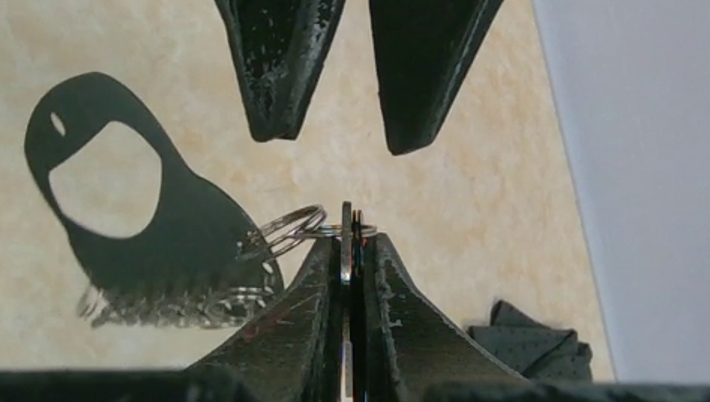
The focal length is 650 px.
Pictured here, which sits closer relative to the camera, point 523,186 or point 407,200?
point 407,200

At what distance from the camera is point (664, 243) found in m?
0.831

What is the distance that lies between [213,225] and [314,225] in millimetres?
94

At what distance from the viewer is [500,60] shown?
77.3 cm

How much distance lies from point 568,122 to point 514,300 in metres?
0.268

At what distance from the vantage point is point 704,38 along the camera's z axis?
2.382ft

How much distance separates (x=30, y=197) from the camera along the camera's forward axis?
1.378 ft

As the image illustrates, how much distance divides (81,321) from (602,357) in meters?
0.696

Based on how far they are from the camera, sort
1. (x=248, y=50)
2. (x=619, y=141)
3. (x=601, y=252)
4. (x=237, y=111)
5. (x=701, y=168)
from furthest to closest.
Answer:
(x=601, y=252) > (x=619, y=141) > (x=701, y=168) > (x=237, y=111) > (x=248, y=50)

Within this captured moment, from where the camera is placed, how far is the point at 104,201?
45.1 centimetres

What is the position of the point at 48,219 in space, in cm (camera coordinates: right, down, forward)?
(-19.8, 1.2, 42.7)

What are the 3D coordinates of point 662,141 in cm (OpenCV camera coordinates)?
(38.5, -7.4, 79.5)

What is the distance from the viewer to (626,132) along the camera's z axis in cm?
82.3

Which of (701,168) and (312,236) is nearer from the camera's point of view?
(312,236)

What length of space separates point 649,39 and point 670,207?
0.701 ft

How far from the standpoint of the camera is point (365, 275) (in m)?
0.113

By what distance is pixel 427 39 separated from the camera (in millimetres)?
160

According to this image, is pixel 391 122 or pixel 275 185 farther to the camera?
pixel 275 185

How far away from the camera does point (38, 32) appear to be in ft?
1.399

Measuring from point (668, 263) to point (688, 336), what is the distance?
0.100 m

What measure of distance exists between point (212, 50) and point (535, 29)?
484mm

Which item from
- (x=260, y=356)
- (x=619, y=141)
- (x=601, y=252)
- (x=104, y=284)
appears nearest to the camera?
(x=260, y=356)

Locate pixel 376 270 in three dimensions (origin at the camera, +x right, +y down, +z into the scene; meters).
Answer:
(0.004, 0.012, 0.115)
